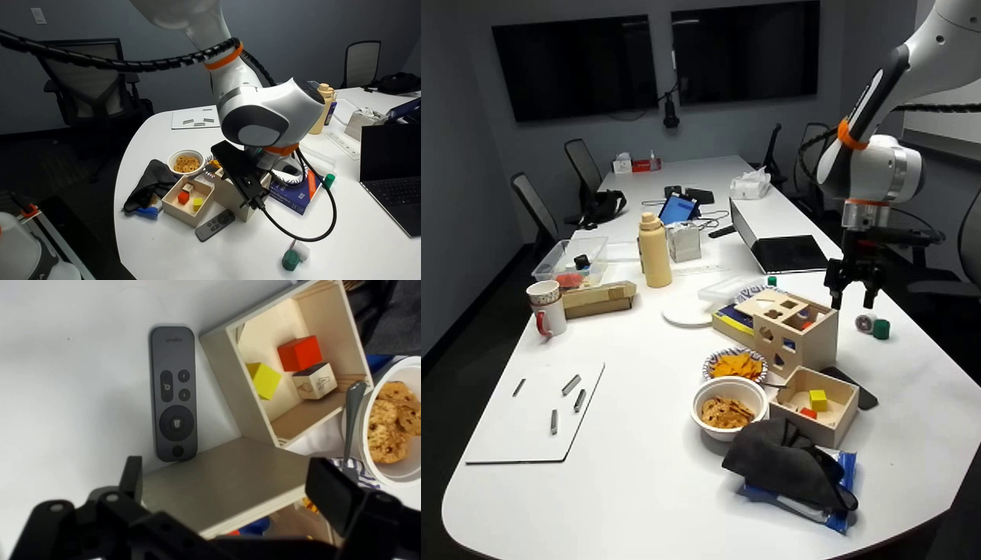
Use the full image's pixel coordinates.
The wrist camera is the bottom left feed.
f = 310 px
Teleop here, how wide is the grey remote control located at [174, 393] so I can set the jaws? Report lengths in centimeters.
Approximately 4.8 cm.

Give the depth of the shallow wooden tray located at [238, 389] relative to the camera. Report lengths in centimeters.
About 30.7 cm.

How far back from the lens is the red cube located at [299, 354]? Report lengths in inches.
It's roughly 13.0 in from the lens.

